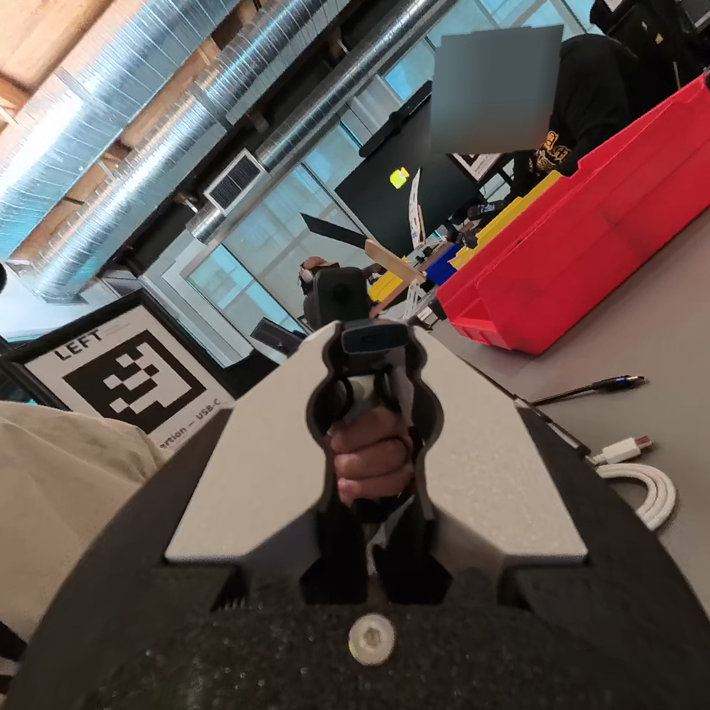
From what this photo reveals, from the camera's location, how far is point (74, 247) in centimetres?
345.7

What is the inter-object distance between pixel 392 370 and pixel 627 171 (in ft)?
1.02

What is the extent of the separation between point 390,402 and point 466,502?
0.19 meters

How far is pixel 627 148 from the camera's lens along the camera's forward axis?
0.35 m

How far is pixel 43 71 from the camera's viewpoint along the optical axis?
9.542ft

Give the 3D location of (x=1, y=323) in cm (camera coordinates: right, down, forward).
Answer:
(-255.7, -21.0, 304.8)

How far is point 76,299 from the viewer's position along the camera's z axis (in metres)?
3.97

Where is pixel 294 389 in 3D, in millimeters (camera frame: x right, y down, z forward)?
(-15, 9, 102)

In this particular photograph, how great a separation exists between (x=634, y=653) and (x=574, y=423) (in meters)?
0.25

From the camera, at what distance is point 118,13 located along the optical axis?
2426 millimetres

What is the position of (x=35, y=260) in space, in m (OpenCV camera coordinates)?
(-2.634, -0.766, 3.483)

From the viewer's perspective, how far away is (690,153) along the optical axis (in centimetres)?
35.6

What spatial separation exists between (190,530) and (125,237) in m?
4.26

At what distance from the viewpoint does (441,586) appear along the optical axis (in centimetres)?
22.8

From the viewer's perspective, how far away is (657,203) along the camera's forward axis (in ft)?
1.19

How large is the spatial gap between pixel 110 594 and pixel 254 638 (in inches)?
1.00

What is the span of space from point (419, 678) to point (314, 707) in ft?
0.04

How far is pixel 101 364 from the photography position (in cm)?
67.6
